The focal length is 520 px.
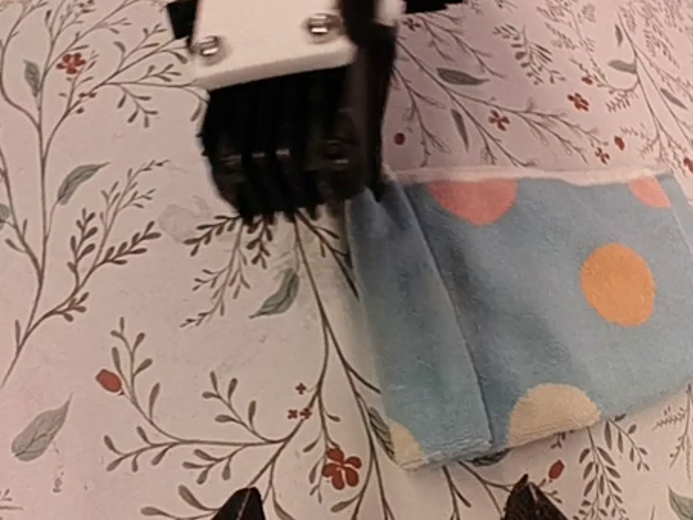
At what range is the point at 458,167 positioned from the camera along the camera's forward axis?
261 mm

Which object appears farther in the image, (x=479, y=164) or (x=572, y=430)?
(x=479, y=164)

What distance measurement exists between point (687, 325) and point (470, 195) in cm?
14.2

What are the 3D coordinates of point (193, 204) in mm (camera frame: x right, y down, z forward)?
(-66, -24, 217)

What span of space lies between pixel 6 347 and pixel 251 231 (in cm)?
11.2

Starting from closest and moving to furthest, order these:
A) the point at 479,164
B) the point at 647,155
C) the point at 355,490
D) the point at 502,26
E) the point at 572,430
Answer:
the point at 355,490, the point at 572,430, the point at 479,164, the point at 647,155, the point at 502,26

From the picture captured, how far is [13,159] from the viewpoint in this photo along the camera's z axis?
0.669 feet

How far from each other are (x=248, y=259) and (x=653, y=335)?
19.9cm

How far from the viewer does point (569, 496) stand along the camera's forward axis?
0.20 metres

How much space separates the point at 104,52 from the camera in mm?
242

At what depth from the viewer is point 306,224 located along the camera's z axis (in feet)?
0.74

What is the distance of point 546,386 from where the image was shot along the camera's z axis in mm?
202

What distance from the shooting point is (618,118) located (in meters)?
0.32

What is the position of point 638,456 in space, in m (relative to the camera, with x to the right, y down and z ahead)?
(0.138, 0.096, 0.211)

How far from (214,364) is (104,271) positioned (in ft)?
0.19

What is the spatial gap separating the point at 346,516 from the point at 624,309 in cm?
16.3

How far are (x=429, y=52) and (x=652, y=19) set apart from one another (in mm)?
311

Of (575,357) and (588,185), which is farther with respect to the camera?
(588,185)

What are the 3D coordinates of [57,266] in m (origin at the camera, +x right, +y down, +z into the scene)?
(-0.117, 0.003, 0.190)

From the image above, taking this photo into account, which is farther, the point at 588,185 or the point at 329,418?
the point at 588,185

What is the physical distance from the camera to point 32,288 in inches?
7.21

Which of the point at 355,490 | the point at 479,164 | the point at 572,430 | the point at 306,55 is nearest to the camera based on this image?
the point at 306,55

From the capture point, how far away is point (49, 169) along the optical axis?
207 millimetres
